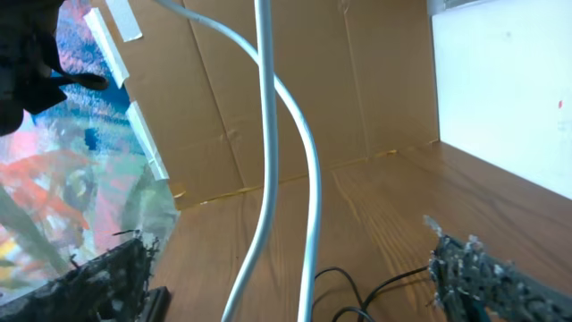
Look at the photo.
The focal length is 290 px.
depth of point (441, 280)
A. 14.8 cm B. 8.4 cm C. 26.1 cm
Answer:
B. 8.4 cm
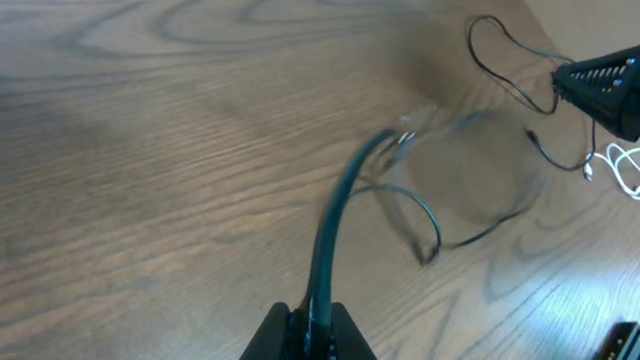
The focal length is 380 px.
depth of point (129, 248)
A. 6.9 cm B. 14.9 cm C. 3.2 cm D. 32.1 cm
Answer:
D. 32.1 cm
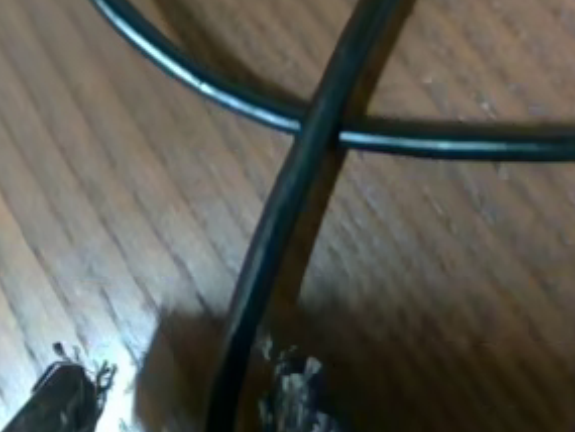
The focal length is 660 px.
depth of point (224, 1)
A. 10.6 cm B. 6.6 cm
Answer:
A. 10.6 cm
